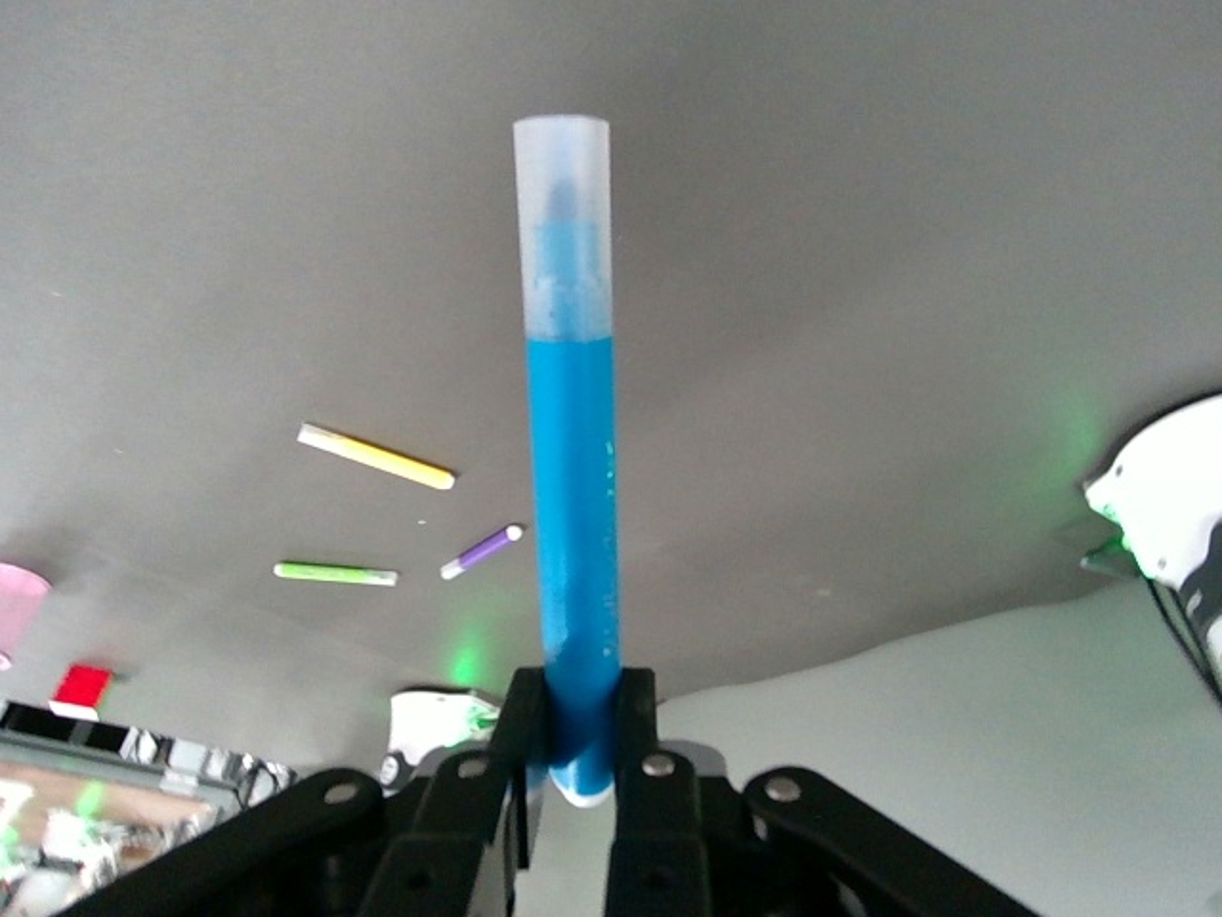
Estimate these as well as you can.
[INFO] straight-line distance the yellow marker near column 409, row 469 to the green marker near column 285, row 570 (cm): 28.7
